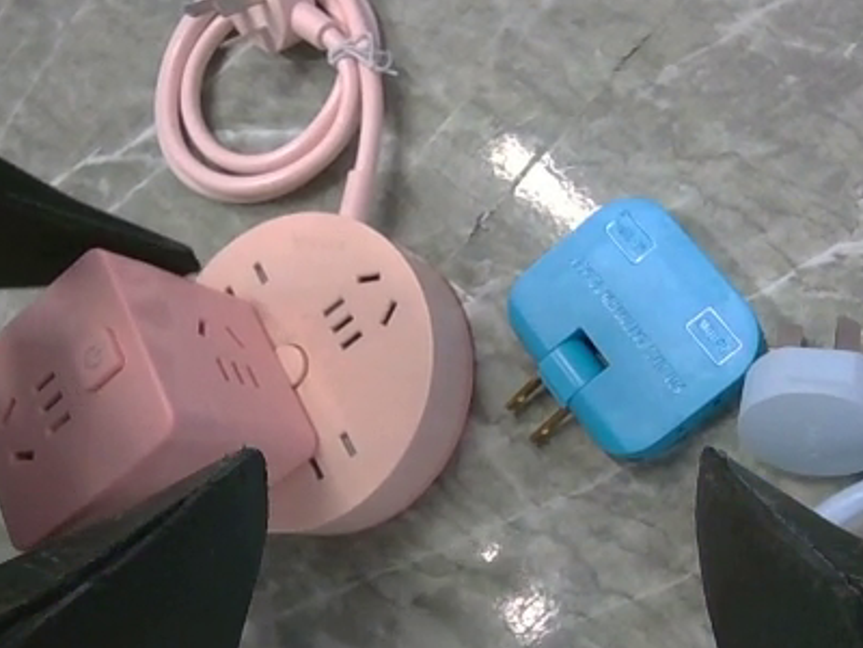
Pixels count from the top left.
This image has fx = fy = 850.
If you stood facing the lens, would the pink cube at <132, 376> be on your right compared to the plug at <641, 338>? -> Yes.
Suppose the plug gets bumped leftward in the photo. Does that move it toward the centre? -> Yes.
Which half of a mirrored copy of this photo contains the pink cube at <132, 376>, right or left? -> Right.
